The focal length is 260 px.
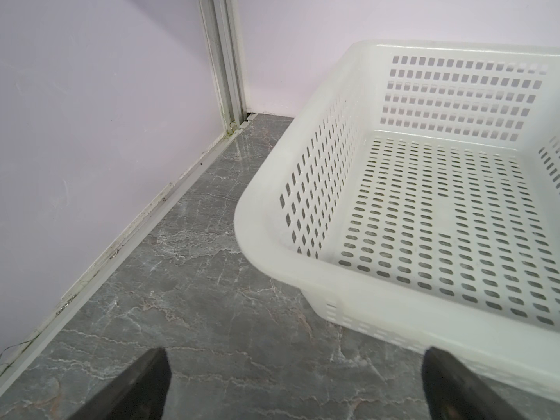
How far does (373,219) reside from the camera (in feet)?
0.842

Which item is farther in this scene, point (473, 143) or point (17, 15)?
point (473, 143)

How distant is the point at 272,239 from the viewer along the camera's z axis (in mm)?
117

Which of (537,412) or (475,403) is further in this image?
(537,412)

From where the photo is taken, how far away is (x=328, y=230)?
0.772ft

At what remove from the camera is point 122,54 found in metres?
0.289

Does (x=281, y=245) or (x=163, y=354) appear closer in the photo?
(x=163, y=354)

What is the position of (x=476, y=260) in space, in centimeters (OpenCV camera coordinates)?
(16.5, 3.9, 21.4)

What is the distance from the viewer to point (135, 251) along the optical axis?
0.259 m

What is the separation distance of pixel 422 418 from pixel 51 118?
13.81 inches

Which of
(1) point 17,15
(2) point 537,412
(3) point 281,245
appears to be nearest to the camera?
(3) point 281,245

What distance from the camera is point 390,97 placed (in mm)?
351

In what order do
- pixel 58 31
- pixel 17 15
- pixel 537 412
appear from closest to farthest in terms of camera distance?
pixel 537 412
pixel 17 15
pixel 58 31

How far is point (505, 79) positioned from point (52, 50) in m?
0.456

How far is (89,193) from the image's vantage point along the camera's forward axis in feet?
0.932

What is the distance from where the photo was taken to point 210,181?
0.330 m

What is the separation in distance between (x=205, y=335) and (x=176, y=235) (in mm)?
109

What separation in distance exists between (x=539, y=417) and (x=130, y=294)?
29.1cm

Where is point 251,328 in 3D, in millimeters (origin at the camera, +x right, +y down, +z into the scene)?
(-20, 83, 197)

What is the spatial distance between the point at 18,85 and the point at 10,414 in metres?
0.217

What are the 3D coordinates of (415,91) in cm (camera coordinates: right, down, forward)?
(17.7, -14.3, 33.7)

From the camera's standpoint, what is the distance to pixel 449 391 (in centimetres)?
7.6

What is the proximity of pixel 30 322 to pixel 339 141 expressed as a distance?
333mm
